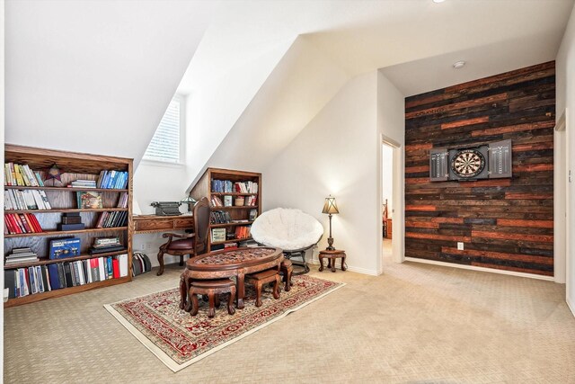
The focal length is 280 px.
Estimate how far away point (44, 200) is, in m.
3.178
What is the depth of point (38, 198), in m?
3.123
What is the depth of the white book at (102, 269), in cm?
344.1
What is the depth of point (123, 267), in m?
3.619
